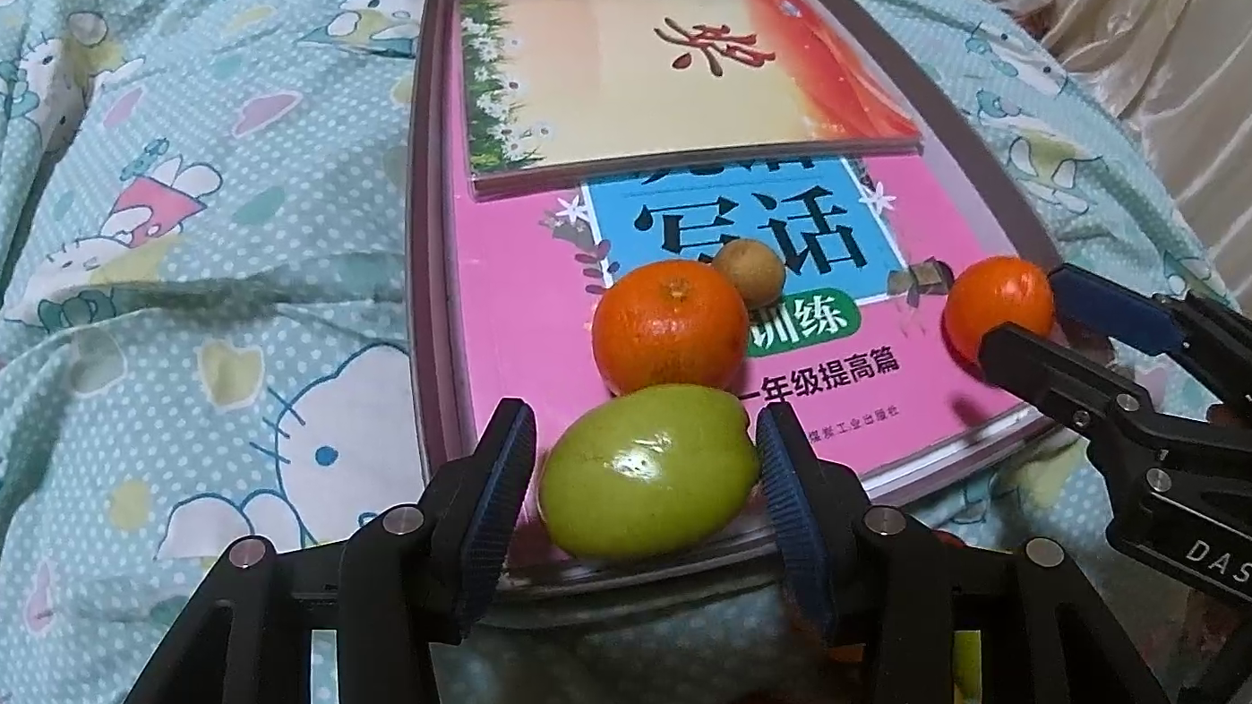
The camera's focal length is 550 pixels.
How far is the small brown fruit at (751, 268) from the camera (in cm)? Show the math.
Real size ≈ 2.3 cm
Opposite edges: (729, 242), (778, 300)
Size in the image = sqrt((778 - 729)^2 + (300 - 242)^2) = 76 px
Distance from the camera = focal length * real size / size in the image = 550 * 2.3 / 76 = 16.6 cm
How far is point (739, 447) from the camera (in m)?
0.11
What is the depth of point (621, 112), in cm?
21.0
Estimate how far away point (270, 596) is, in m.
0.05
